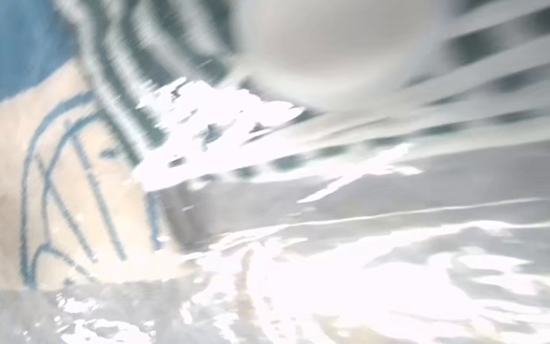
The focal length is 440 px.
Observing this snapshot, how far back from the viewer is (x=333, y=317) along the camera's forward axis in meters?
0.213

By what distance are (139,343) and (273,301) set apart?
3.71 inches

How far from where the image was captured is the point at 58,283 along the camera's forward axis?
0.869ft

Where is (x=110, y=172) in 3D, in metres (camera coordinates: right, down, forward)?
(-0.083, 0.001, 0.214)

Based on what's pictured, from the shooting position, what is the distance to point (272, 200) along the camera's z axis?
20.5 cm

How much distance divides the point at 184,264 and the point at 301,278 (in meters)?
0.058

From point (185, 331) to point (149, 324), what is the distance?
2.4cm

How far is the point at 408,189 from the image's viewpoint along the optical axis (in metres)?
0.188

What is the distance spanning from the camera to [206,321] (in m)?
0.236

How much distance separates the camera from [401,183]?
0.188m

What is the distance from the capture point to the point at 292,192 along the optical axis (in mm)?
201

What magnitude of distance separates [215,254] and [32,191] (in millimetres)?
117

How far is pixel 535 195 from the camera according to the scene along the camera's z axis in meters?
0.178

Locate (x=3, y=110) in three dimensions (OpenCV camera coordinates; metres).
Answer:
(-0.147, -0.032, 0.209)

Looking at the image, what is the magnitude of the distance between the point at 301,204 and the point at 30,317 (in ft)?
0.727

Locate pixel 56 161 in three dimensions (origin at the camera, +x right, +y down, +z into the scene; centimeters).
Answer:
(-11.8, -0.5, 21.8)

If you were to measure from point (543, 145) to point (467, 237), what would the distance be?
0.120 feet

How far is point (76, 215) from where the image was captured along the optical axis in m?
0.235
